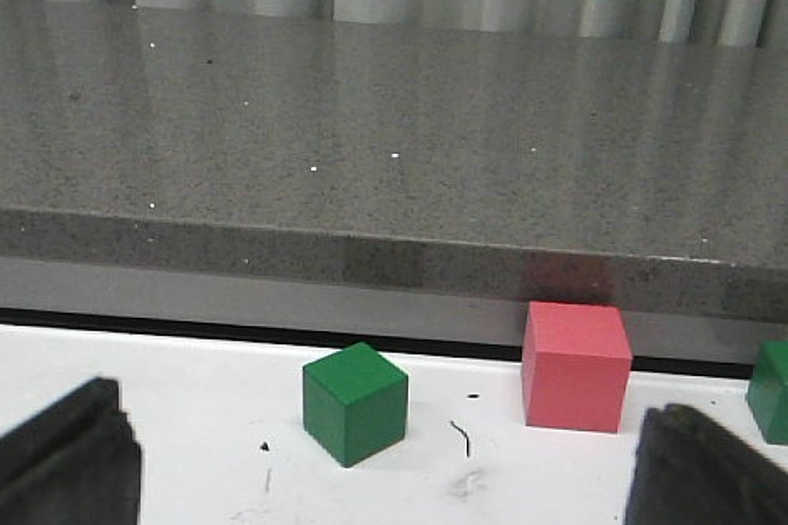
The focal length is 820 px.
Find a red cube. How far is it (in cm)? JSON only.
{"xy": [576, 348], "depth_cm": 51.3}
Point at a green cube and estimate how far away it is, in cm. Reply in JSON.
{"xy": [353, 388], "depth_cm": 48.6}
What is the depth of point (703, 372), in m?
0.60
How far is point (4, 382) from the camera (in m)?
0.56
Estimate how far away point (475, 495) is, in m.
0.48
